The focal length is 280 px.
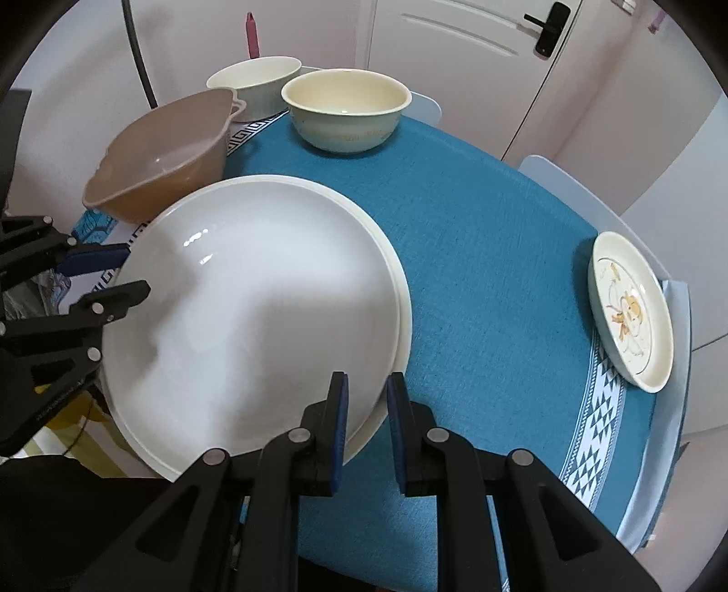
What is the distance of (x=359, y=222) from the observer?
0.15 metres

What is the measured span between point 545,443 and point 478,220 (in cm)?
18.7

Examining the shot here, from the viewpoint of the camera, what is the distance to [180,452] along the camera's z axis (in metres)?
0.11

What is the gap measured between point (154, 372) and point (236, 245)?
0.328 feet

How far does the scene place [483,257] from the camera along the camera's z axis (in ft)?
0.67

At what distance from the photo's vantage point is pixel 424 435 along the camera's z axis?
7.5cm

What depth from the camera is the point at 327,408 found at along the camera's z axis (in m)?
0.09

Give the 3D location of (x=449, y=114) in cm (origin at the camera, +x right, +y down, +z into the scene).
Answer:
(35.7, -81.6, 93.7)

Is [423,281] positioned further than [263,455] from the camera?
Yes

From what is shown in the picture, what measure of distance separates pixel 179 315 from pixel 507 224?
0.27m

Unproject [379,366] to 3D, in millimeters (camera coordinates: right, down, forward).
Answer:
(7, 27, 129)

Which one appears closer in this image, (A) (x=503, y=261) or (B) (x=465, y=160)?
(A) (x=503, y=261)

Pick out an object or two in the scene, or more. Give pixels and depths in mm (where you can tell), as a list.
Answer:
- small patterned plate (629,313)
- white bowl (255,82)
- blue tablecloth (478,218): 215 mm
- brown eared bowl (159,164): 204 mm
- cream bowl (345,109)

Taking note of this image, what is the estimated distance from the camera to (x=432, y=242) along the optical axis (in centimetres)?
20.2

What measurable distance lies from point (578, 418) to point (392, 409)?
18.8 cm

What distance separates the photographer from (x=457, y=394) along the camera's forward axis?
0.17m

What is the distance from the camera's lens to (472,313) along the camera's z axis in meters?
0.19

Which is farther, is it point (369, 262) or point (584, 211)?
point (584, 211)
